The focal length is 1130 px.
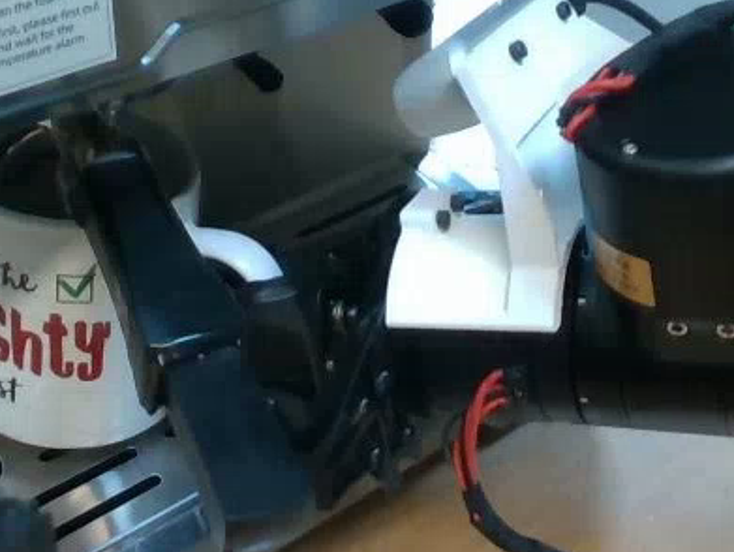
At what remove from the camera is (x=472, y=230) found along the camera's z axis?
0.325 meters

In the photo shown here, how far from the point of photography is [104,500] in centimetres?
39.0

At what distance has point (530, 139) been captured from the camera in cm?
29.9

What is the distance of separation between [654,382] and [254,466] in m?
0.121

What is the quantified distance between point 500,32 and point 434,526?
228 mm

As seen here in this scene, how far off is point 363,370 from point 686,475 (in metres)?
0.236

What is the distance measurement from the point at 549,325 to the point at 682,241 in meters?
0.051

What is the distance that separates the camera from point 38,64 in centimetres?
25.4

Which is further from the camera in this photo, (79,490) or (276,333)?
(79,490)

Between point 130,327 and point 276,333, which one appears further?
point 276,333

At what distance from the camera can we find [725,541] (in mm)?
474

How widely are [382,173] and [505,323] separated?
0.787ft

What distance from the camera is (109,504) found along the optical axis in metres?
0.390

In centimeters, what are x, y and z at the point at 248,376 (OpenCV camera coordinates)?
(-2.7, 2.3, 25.5)

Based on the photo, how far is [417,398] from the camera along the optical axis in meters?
0.333

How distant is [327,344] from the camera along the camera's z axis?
33.7 cm

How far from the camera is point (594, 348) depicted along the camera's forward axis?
306 mm

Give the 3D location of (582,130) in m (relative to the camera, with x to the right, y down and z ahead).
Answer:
(0.051, -0.034, 0.270)

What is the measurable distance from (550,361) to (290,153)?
215 mm

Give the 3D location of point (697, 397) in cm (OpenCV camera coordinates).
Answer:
(8.8, 3.2, 30.2)

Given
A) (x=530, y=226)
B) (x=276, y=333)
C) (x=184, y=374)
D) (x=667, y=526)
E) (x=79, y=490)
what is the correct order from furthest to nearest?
(x=667, y=526) > (x=79, y=490) > (x=276, y=333) > (x=530, y=226) > (x=184, y=374)

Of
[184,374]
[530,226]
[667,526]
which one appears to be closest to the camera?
[184,374]

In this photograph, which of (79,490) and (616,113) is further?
(79,490)
